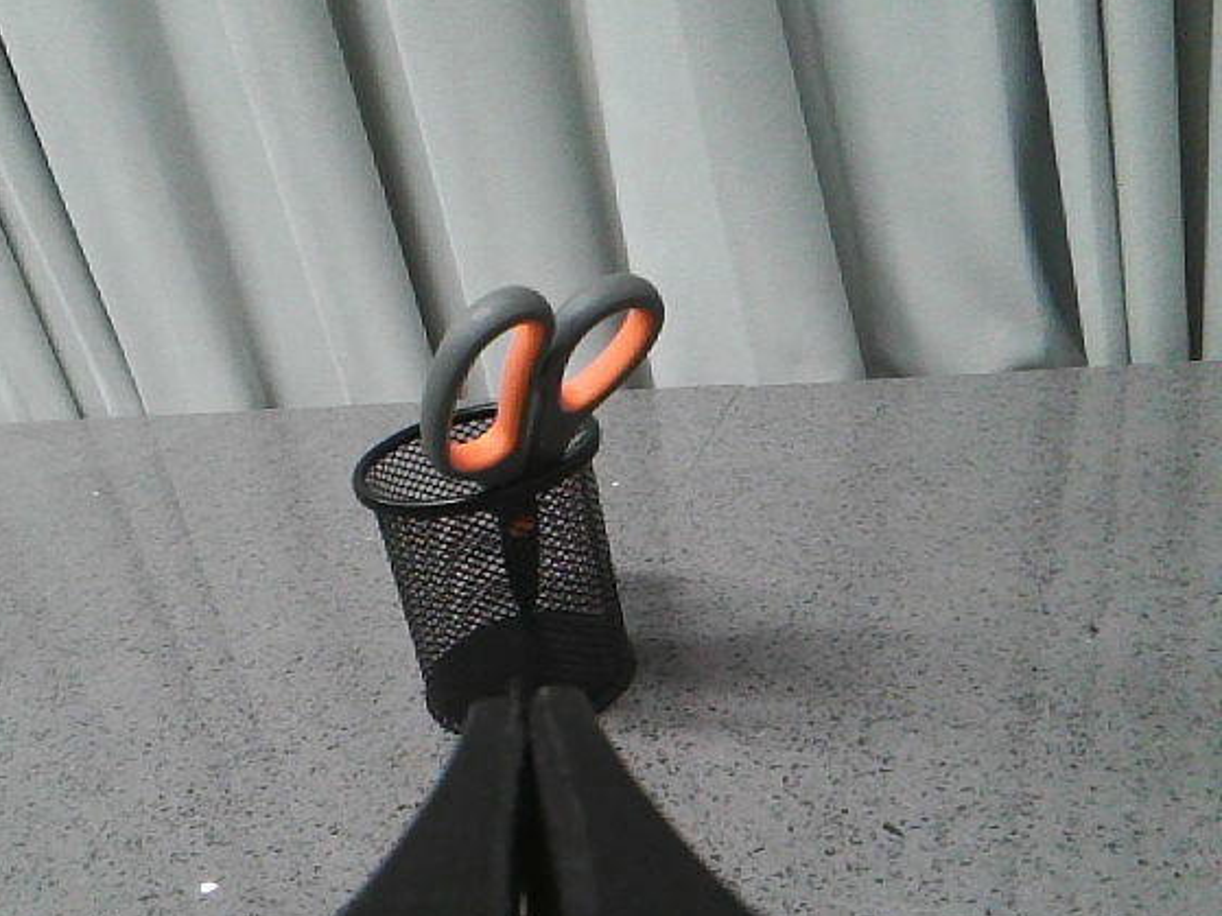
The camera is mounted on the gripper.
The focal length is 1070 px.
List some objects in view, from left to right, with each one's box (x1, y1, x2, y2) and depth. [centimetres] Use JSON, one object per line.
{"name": "black mesh pen holder", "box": [354, 418, 634, 730], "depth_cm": 35.8}
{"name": "gray and orange scissors", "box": [420, 273, 665, 488], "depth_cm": 32.2}

